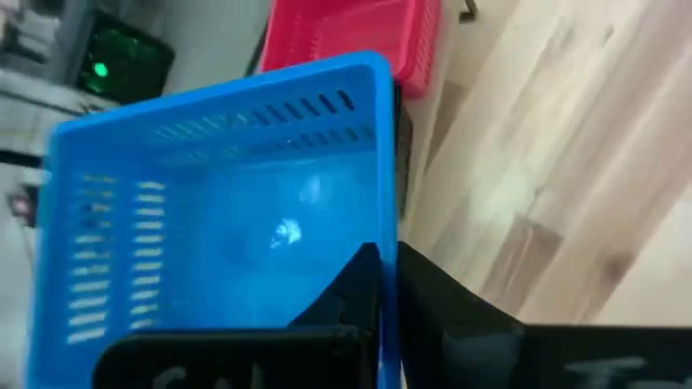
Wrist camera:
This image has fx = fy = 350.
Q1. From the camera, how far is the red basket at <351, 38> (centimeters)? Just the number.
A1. 35.0

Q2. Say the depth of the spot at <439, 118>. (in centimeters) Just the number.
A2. 34.5

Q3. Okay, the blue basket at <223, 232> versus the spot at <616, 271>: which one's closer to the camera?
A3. blue basket at <223, 232>

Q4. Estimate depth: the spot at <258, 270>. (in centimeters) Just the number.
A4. 17.5

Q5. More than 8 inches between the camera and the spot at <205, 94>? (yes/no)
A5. no

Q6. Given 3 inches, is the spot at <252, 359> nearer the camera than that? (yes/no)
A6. yes

